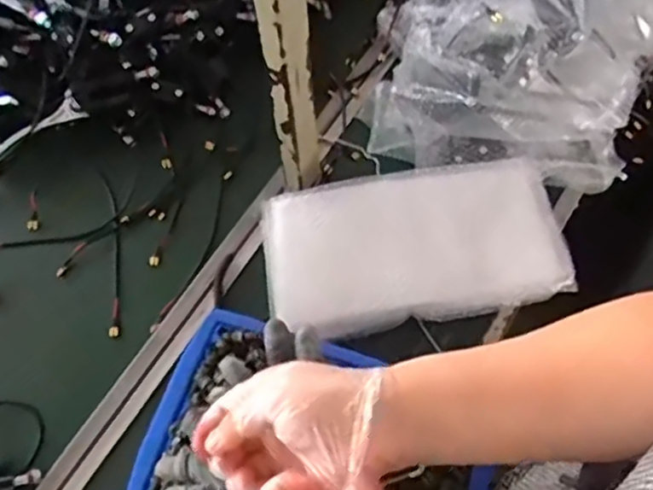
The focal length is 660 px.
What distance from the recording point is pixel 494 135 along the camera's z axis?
2.468 ft

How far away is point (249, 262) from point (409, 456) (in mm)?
414

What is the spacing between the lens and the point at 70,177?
81.6 cm

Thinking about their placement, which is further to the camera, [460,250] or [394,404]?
[460,250]

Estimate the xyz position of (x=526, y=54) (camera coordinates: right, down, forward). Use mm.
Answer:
(220, -209, 727)

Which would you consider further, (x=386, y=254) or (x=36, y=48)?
(x=36, y=48)

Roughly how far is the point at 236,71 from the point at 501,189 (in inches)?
14.89

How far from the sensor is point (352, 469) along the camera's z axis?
14.16 inches

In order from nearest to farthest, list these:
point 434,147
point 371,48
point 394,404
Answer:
1. point 394,404
2. point 434,147
3. point 371,48

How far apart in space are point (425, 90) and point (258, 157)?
224 mm

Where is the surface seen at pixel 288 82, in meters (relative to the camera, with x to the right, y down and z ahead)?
(-0.034, -0.147, 0.600)

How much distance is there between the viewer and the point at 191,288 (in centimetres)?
75.9

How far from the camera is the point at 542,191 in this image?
2.441ft

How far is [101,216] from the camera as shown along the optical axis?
2.633 ft

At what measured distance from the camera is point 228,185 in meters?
0.816

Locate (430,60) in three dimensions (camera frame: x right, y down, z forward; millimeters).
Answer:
(114, -202, 725)

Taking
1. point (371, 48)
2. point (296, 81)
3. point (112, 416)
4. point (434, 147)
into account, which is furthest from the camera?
point (371, 48)

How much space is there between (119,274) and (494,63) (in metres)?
0.486

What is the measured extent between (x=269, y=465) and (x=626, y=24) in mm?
673

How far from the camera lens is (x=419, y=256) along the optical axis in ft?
2.345

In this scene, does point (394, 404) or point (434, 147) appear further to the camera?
point (434, 147)

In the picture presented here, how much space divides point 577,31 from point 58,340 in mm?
663

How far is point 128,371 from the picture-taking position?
718mm
